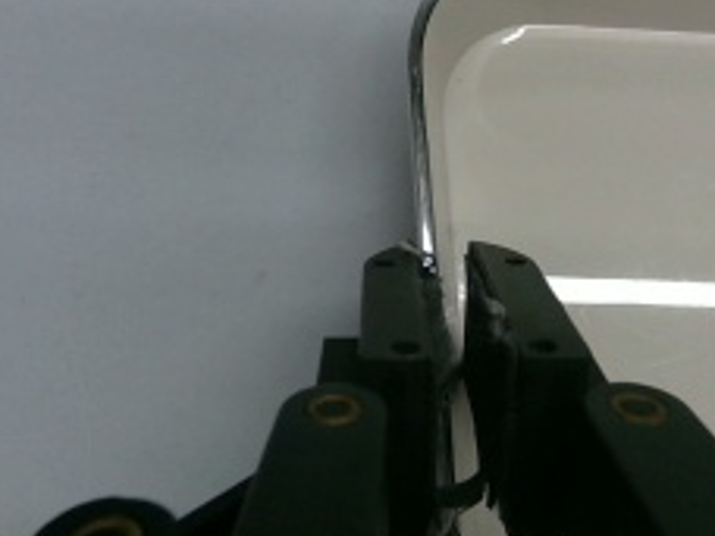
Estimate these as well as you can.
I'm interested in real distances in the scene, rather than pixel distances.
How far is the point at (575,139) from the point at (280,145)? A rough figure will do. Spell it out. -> Five centimetres
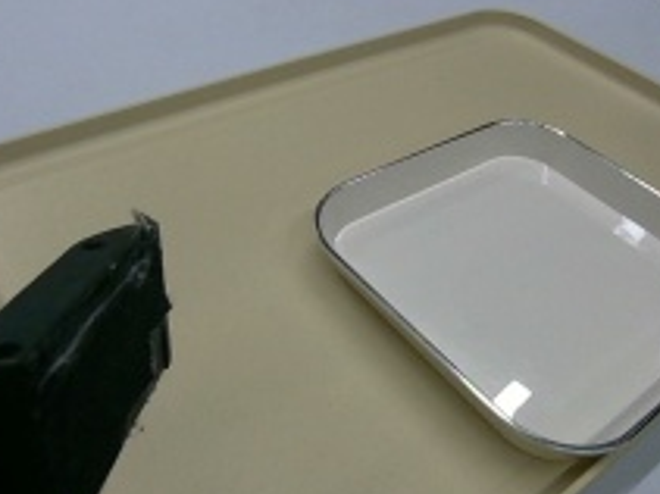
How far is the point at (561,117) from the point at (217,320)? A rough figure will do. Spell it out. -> Twenty-four centimetres
